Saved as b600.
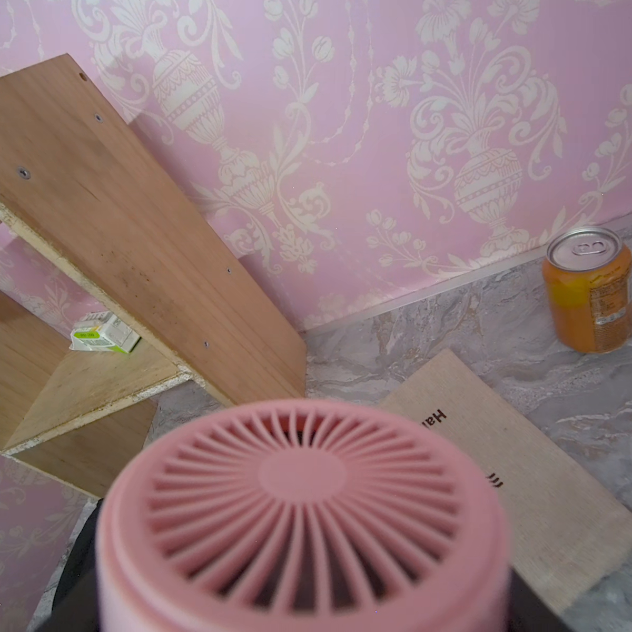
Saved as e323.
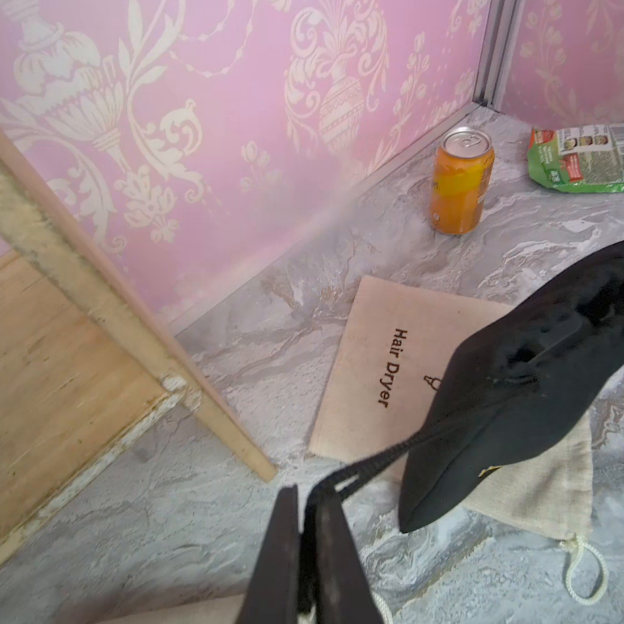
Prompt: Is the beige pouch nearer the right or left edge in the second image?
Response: right

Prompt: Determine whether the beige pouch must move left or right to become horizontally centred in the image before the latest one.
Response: left

